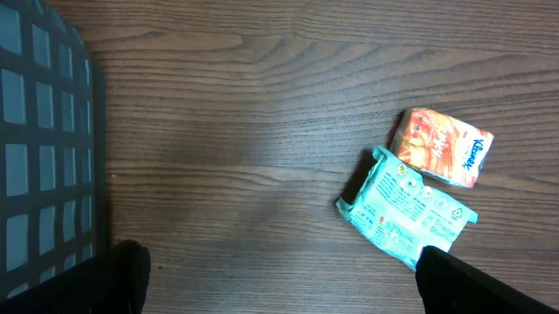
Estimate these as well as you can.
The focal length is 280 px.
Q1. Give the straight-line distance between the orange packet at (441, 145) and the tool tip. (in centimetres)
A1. 21.6 cm.

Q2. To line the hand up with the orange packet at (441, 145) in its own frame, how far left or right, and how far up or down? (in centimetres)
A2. 14.3 cm right, 2.8 cm down.

